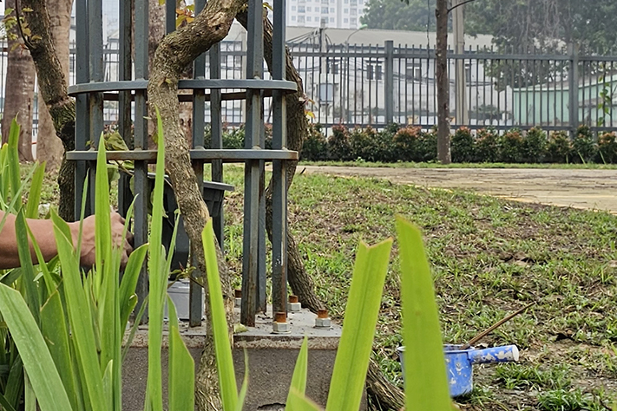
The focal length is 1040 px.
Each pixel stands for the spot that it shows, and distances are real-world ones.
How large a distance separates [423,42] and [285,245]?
145 ft

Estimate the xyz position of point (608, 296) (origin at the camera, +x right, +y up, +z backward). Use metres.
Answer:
(1.01, -0.30, -3.82)

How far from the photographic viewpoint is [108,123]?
2.31m

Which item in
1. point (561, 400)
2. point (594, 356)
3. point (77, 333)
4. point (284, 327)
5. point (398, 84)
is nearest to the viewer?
point (77, 333)

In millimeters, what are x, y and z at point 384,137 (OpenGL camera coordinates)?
(1260, 1166, -18049)

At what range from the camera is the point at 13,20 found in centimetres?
439

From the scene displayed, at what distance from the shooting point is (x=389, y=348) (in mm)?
2857

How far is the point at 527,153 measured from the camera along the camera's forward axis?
711 inches

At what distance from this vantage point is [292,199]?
24.2ft

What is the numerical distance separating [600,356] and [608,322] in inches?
17.6

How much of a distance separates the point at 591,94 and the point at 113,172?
21525mm

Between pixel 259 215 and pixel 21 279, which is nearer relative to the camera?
pixel 21 279

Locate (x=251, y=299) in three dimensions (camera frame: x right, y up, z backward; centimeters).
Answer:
(-11, -18, -199)

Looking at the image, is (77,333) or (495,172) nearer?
(77,333)

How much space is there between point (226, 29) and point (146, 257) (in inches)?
16.6

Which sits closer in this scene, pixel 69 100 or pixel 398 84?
pixel 69 100

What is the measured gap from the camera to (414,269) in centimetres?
46

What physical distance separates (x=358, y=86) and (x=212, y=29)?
68.6 ft

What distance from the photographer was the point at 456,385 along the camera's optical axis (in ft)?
7.71

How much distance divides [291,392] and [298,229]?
520 centimetres

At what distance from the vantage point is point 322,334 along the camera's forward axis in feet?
6.38

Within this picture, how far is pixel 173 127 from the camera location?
180cm

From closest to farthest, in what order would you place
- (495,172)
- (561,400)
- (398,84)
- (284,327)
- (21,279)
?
1. (21,279)
2. (284,327)
3. (561,400)
4. (495,172)
5. (398,84)
